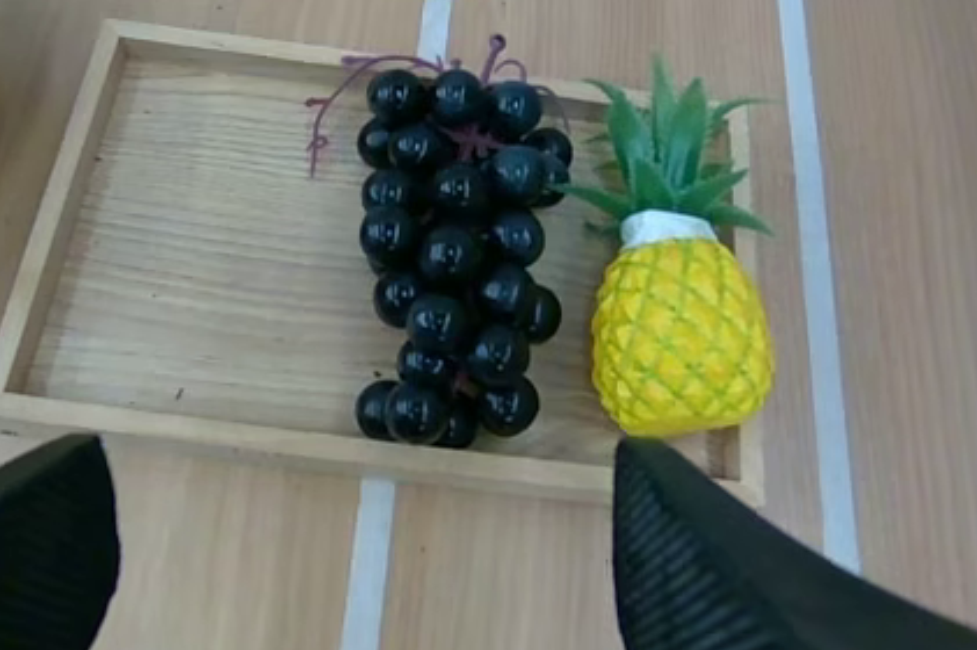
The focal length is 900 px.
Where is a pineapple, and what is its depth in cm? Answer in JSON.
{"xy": [683, 354], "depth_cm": 27.4}
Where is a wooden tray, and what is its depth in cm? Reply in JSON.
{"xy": [189, 307], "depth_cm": 32.4}
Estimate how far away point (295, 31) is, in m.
0.389
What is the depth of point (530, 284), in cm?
29.4
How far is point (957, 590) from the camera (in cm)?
31.5
